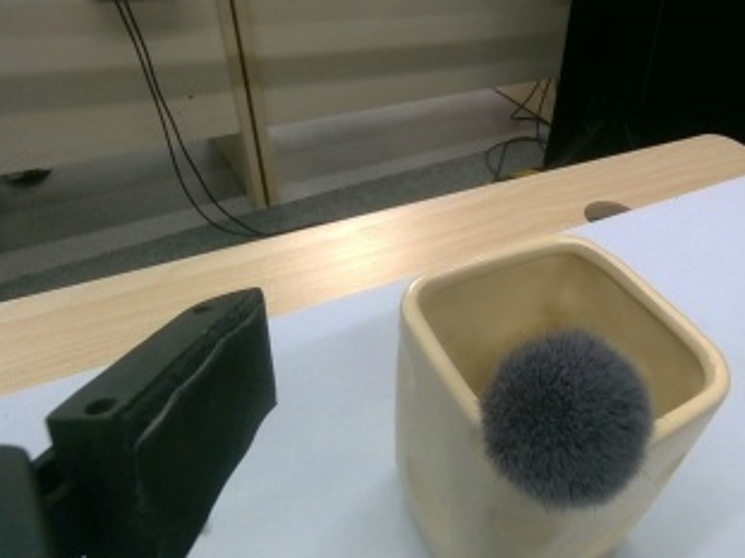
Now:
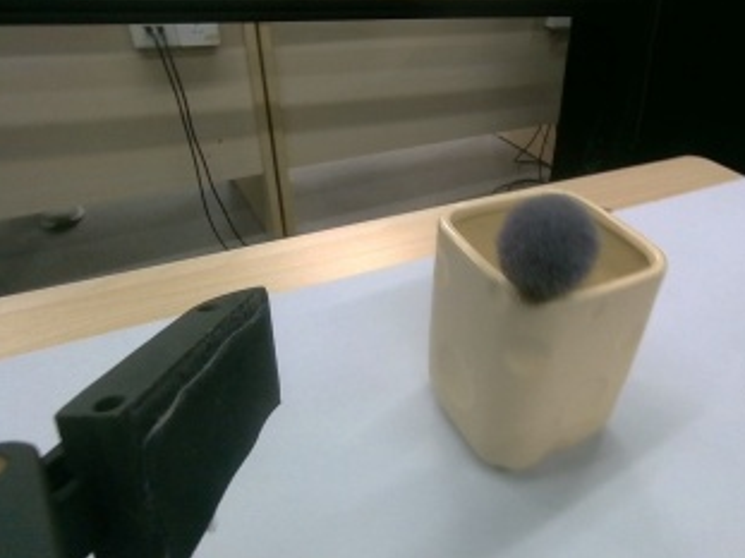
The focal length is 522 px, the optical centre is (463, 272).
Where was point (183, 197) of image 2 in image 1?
[153, 157]
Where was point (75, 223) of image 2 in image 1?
[43, 177]
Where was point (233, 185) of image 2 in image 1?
[209, 141]
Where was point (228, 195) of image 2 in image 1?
[203, 154]
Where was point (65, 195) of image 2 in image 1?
[20, 156]
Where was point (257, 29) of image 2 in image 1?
out of view
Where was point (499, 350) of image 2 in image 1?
[485, 514]
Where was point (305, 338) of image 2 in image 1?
hidden
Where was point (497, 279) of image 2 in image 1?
[482, 424]
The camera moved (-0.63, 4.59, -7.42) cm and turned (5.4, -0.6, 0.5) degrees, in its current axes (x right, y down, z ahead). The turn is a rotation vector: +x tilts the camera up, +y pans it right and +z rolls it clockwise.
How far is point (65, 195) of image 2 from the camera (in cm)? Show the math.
Match in image 1: (20, 156)
Lens distortion: small
Corrected for the turn = (20, 156) rotated by (-5.4, 0.6, -0.5) degrees = (35, 211)
Shift in x = 35 − 65 = -30 px
Pixels from centre = 35 − 463 = -428 px
Depth = (focal length × move right − pixels from centre × move ahead) / shift = (522 × (-0.63) − (-428) × (-7.42)) / (-30) = (-328.86 − 3175.76) / (-30) = -3504.62 / (-30) = 116.8 cm
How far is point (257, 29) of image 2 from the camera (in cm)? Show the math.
Match in image 1: out of view, so can't triangulate
Depth ≈ 121.9 cm
